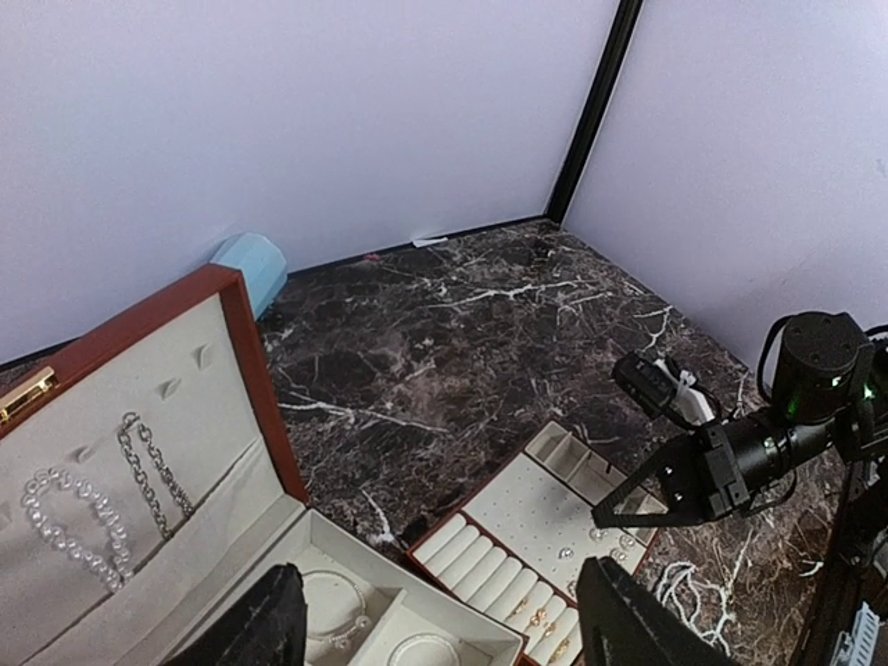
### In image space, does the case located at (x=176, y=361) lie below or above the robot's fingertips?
above

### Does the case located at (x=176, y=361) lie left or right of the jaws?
left

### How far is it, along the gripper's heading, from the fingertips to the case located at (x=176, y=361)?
11.9 centimetres

